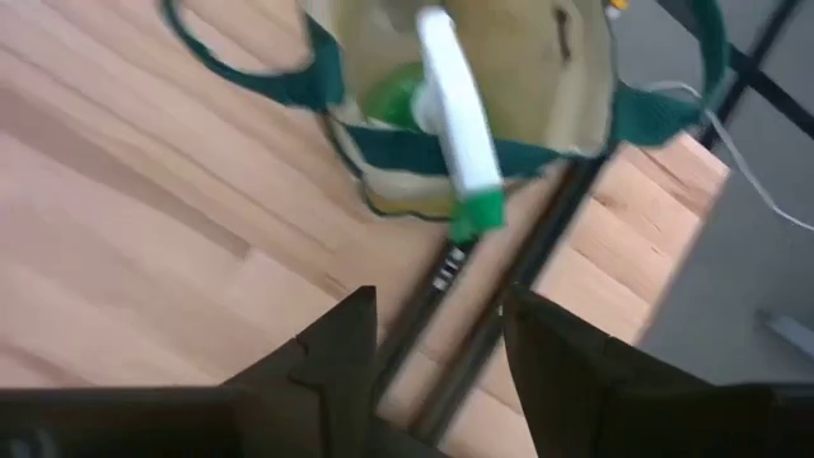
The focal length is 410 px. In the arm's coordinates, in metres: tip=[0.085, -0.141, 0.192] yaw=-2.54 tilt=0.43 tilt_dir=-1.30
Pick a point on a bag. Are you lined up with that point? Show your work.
Bag: at (564, 110)
Going straight down, the gripper lands at: (377, 269)
Offset right in the picture ≈ 0.085 m
Offset up in the picture ≈ 0.086 m
Picture right, in the arm's axes = (cos(yaw), sin(yaw)) = (cos(-2.54), sin(-2.54)) = (-0.824, -0.566)
Picture up, in the arm's axes = (-sin(yaw), cos(yaw)) = (0.566, -0.824)
Move = offset right × picture right + offset up × picture up = 0.085 × (-0.824, -0.566) + 0.086 × (0.566, -0.824) = (-0.021, -0.119) m
Target = tip + move = (0.085, -0.141) + (-0.021, -0.119) = (0.064, -0.260) m
Length of the move = √((-0.021)² + (-0.119)²) = 0.121 m
Lined up (within 0.02 m)? 0.121 ≥ 0.02, so no
